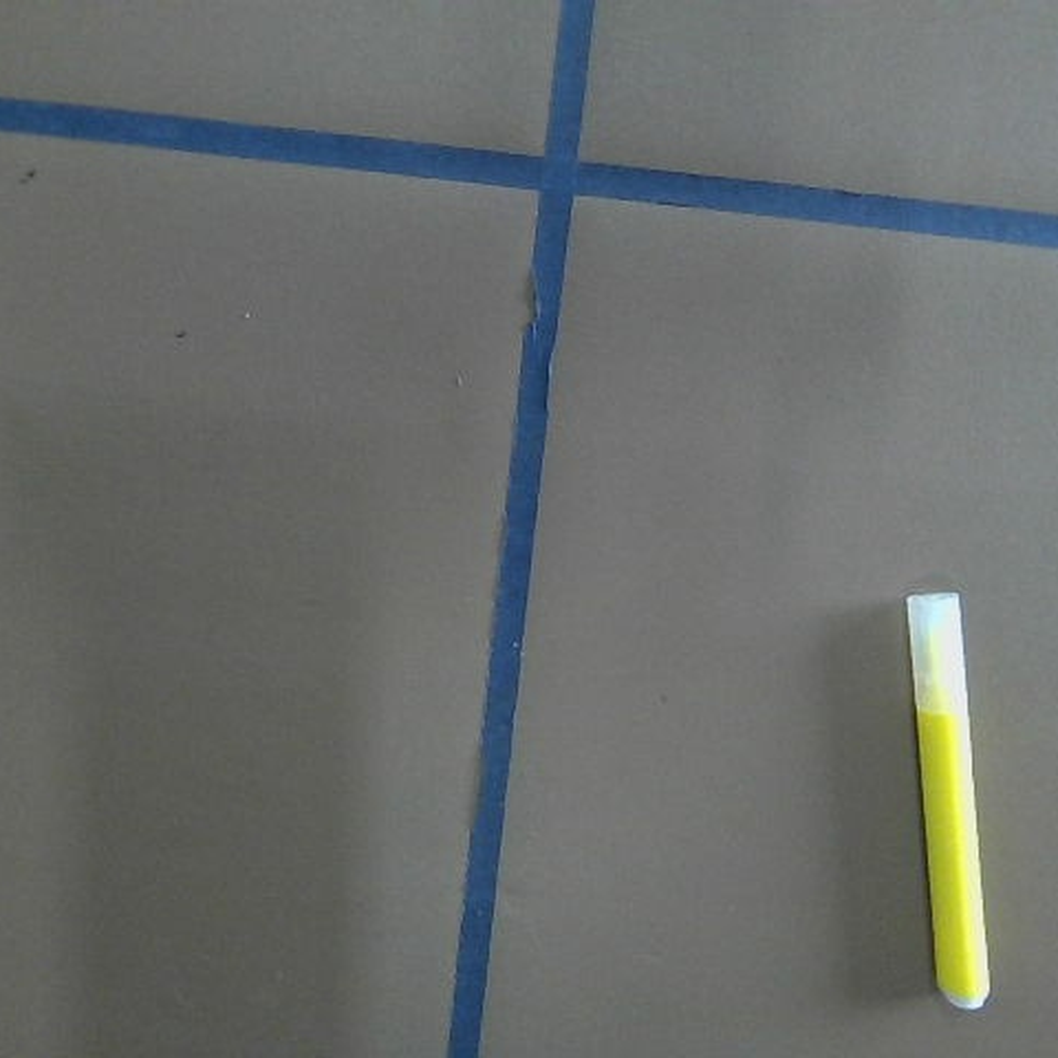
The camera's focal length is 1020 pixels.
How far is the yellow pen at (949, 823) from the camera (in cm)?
33.6
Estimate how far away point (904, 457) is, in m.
0.321
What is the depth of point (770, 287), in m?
0.316
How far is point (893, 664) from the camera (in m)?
0.325
